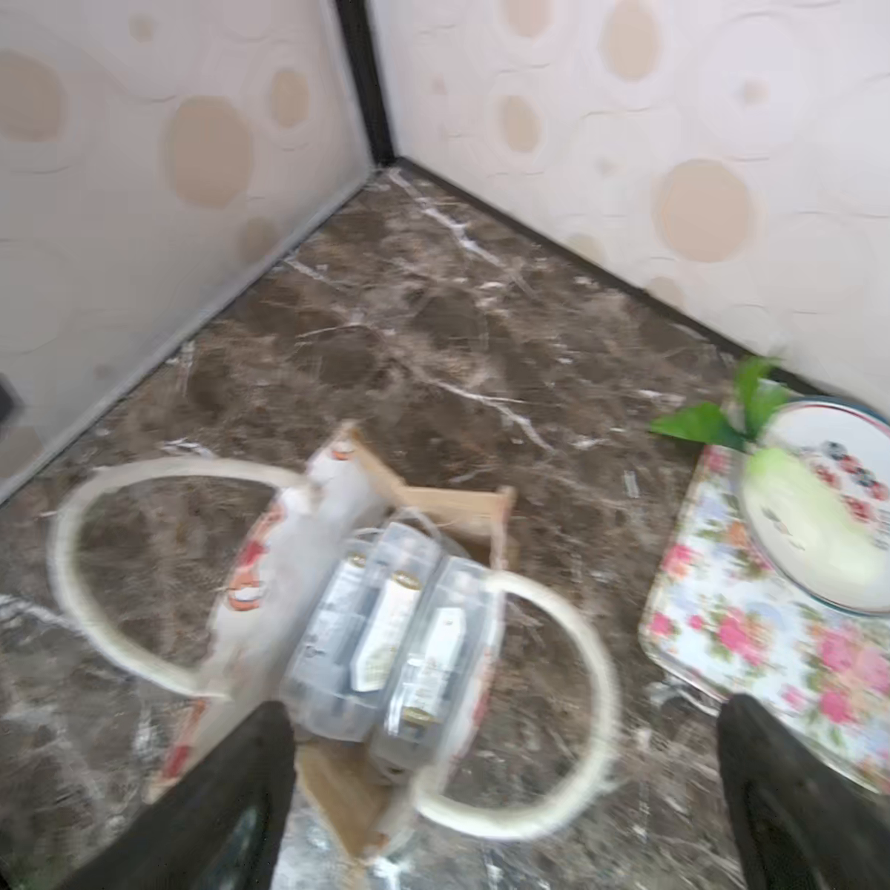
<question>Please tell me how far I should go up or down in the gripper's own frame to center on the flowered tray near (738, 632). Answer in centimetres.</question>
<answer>Shift 24.1 centimetres down.</answer>
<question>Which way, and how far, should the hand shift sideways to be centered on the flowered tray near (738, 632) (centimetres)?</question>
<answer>19.8 centimetres to the right, roughly.</answer>
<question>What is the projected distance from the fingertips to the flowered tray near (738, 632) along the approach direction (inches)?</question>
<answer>I'd say 10.1 inches.</answer>
